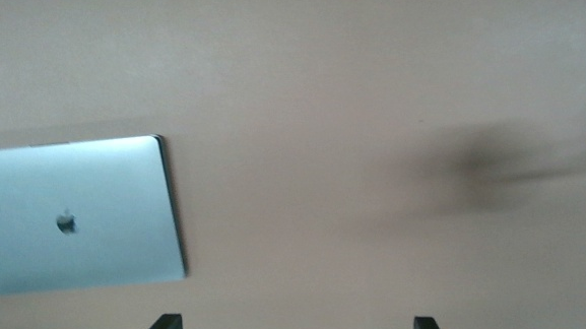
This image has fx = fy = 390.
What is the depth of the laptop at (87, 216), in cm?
56.9
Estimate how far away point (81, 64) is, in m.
0.516
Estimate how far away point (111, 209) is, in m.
0.549
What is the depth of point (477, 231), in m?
0.570
